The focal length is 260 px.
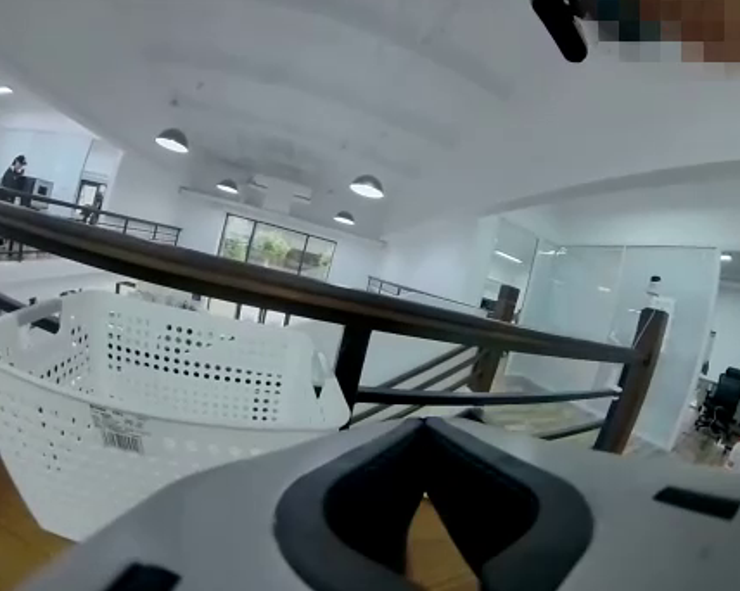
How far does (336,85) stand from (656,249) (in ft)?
16.04

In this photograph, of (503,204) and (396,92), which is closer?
(503,204)

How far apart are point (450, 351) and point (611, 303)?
253.2 centimetres

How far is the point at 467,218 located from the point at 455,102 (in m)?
1.65

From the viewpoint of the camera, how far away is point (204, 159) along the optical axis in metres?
5.78

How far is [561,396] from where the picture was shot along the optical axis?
2.622 ft

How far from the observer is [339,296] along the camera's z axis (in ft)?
1.78

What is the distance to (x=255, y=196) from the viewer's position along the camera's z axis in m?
6.36

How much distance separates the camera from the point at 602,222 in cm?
275.8

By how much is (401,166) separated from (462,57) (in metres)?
2.85

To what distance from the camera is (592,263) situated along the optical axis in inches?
117.55

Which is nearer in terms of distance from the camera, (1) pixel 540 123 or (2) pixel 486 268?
(1) pixel 540 123

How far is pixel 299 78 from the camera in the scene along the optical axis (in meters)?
3.17

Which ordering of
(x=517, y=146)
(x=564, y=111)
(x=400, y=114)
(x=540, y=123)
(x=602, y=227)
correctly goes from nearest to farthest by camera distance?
(x=564, y=111), (x=540, y=123), (x=517, y=146), (x=602, y=227), (x=400, y=114)

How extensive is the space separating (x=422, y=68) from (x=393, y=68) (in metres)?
0.38

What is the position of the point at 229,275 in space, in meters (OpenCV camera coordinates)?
(-0.273, -0.037, 0.490)

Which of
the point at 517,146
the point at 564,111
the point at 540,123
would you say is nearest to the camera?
the point at 564,111

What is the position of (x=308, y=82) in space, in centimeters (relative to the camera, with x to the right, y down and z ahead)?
(-101.3, -309.0, 322.3)

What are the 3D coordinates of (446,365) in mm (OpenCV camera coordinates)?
(714, 671, 2347)

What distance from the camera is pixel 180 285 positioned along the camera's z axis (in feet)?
1.55

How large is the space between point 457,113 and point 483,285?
2.53 metres

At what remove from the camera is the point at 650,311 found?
3.133 feet

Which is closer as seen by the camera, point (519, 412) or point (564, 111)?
point (564, 111)
